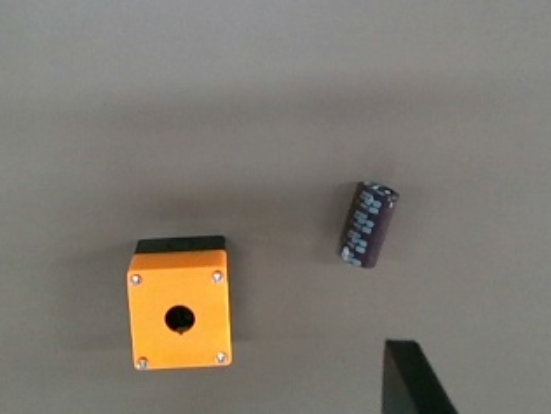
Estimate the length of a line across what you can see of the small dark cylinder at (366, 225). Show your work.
Physical span: about 6.8 cm
Edge pixels: (354, 266), (379, 184)
Span in the image = sqrt((379 - 354)^2 + (266 - 184)^2) = 86 px
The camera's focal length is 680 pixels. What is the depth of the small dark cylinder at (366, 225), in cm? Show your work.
Depth = focal length * physical span / span in the image = 680 * 6.8 / 86 = 53.8 cm
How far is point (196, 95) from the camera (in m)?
0.521
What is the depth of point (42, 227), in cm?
53.7
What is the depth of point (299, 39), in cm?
51.5
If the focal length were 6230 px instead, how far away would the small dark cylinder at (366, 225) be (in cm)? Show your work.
Depth = focal length * physical span / span in the image = 6230 * 6.8 / 86 = 492.6 cm
